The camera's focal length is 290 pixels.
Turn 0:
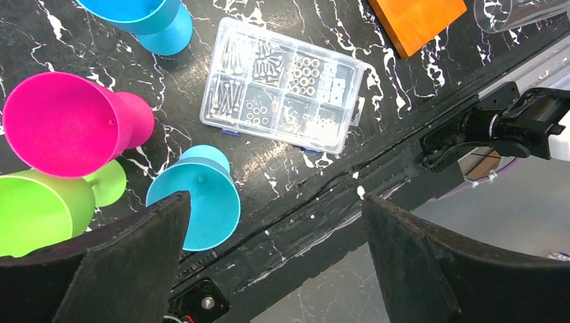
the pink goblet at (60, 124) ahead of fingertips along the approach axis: 12 centimeters.
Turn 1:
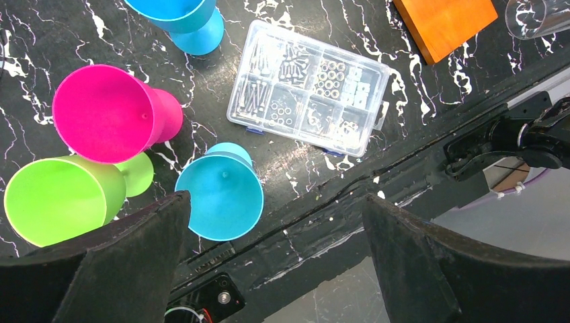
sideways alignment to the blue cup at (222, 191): Left 7 centimeters.
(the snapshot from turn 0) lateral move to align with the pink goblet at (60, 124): Left 21 centimeters.
